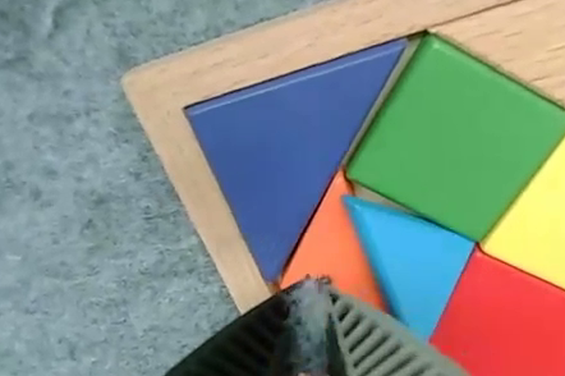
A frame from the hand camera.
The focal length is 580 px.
If the green square were picked up and set down at the square wooden tray at pixel <248, 46>, which way would it have moved across the image: left or right? -> left
Relative to the photo, should the green square be pushed down or up so it arrives at the red triangle at pixel <542, 328>? -> down
Taking the blue triangle at pixel <283, 150> as reference, does the small light-blue triangle at pixel <409, 258> lie to the right or left of it in the picture? -> right
To reach the small light-blue triangle at pixel <409, 258>, does the red triangle at pixel <542, 328> need to go left or right, judging by the image? -> left
In the image, to move the small light-blue triangle at pixel <409, 258> to the square wooden tray at pixel <248, 46>, is the direction down or up? -> up
